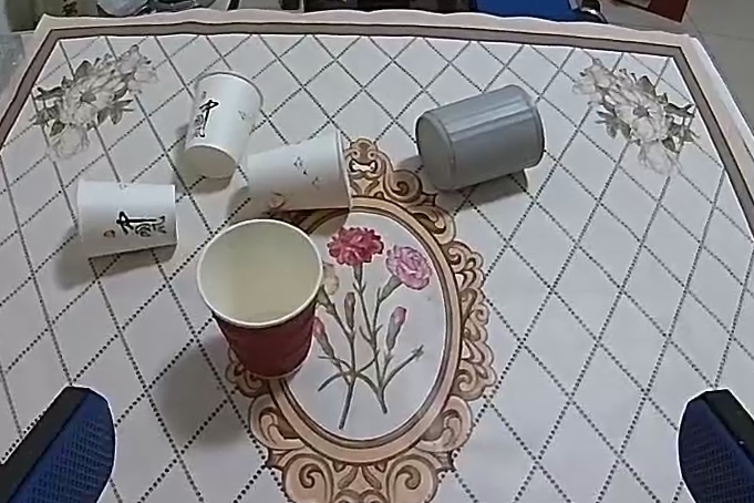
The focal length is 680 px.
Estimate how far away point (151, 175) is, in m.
0.665
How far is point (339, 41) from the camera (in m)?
0.828
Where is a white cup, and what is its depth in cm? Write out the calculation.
Pixel: (224, 109)
Edge pixels: (198, 172), (239, 77)
Size in pixels = √((239 − 198)² + (172 − 77)²) = 103 px
True size ≈ 10.3 cm
Distance from the camera = focal length × true size / size in pixels = 680 × 10.3 / 103 = 68.0 cm
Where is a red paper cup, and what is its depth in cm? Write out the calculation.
Pixel: (261, 268)
Edge pixels: (203, 298), (317, 298)
Size in pixels = 317 − 203 = 114 px
True size ≈ 8.0 cm
Distance from the camera = focal length × true size / size in pixels = 680 × 8.0 / 114 = 47.7 cm
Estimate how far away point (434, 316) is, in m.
0.576
